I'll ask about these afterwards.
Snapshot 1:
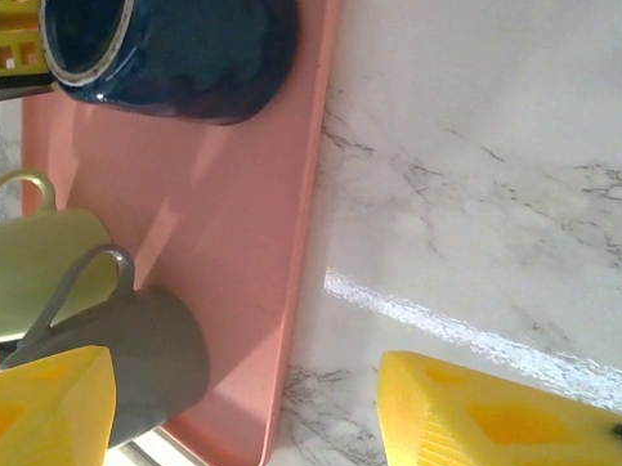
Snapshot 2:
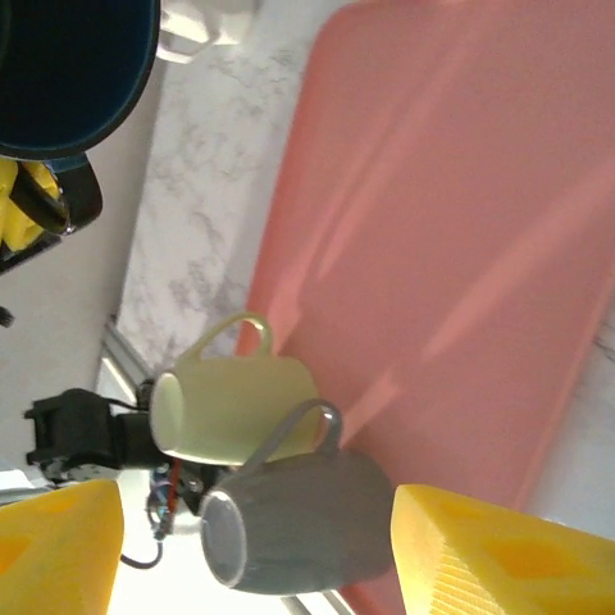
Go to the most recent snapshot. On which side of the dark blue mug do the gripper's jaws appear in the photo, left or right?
right
